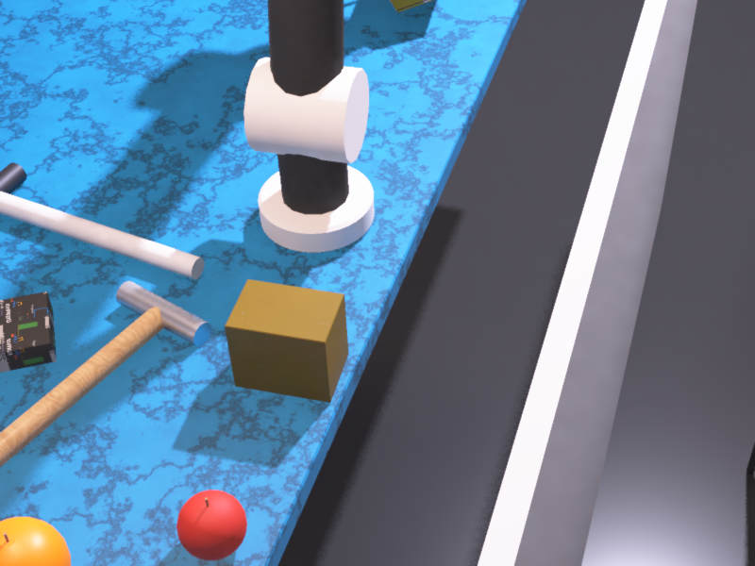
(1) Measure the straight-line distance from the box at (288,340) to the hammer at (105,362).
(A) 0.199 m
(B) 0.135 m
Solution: A
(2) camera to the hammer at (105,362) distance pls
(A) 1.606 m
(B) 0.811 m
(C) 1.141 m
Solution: C
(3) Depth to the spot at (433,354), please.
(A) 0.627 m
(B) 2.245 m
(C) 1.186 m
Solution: B
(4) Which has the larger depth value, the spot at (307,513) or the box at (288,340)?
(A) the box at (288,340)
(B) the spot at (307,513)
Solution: B
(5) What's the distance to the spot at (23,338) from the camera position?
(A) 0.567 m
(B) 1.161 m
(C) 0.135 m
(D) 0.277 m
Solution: B
